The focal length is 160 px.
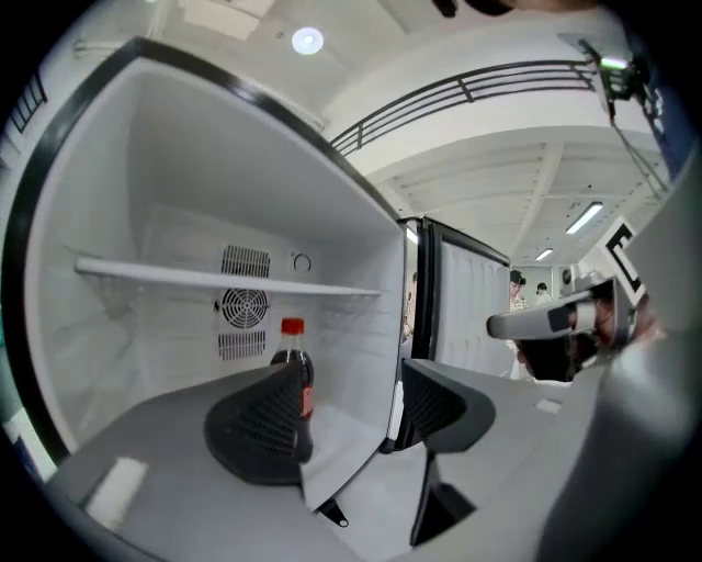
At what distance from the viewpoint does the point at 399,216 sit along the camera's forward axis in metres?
0.279

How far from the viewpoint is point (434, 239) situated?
26.7 centimetres

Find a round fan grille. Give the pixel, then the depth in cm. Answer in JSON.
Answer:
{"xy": [244, 305], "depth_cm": 25.1}

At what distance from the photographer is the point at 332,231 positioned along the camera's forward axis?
294 mm

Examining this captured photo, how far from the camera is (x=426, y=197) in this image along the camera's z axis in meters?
2.334

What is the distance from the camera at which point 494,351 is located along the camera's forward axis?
0.377 metres

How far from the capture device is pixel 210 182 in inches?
5.33

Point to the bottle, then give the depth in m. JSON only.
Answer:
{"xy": [293, 344], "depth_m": 0.196}

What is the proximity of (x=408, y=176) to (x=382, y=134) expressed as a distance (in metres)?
0.645

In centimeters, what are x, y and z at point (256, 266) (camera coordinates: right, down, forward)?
(-17.5, -2.6, 27.9)

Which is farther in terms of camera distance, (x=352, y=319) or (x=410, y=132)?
(x=410, y=132)

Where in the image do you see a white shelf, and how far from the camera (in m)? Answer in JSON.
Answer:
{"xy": [219, 280], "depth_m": 0.101}

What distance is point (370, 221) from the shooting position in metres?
0.249

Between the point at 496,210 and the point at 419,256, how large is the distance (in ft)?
10.551

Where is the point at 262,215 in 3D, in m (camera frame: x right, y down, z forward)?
(-0.136, -0.099, 0.227)

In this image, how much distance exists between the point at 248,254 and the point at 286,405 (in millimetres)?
271

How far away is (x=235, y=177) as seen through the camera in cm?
13.6

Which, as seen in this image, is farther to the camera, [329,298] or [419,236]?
[329,298]

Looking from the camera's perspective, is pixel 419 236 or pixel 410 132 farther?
pixel 410 132
